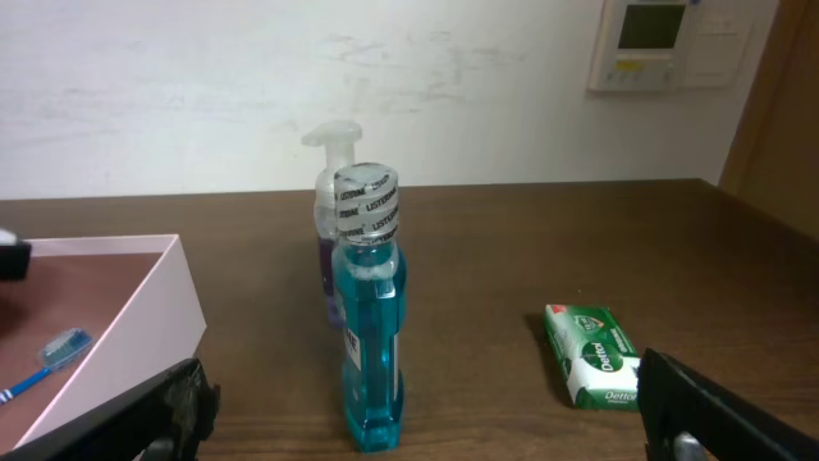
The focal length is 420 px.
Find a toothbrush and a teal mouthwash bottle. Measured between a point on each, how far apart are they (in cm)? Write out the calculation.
Toothbrush: at (67, 347), depth: about 31.6 cm
Teal mouthwash bottle: at (367, 256), depth: about 20.4 cm
Gap across the image: about 25.4 cm
Depth gap = 31.6 - 20.4 = 11.2 cm
Total distance = sqrt(gap across the image^2 + depth gap^2) = sqrt(25.4^2 + 11.2^2) = 27.8 cm
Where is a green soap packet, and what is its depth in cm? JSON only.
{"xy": [598, 359], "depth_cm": 28.8}
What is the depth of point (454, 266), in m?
0.446
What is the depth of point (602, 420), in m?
0.281
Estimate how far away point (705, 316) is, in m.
0.380
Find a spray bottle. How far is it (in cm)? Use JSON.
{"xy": [334, 135], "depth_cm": 58.6}
